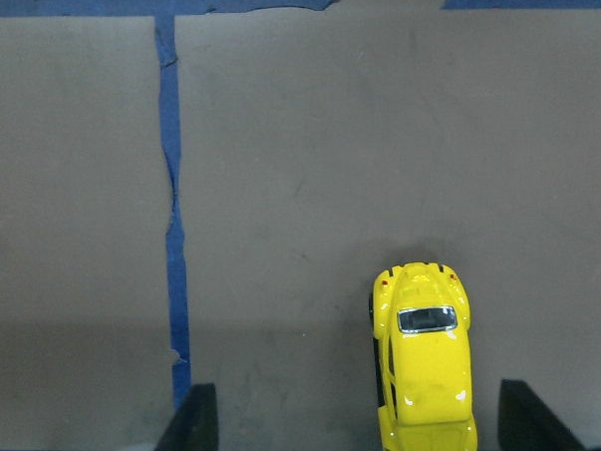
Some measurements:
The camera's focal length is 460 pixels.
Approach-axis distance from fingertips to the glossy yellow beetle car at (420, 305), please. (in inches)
I'd say 2.1 inches.
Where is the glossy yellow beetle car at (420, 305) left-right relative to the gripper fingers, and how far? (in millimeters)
My estimate is 33 millimeters right.
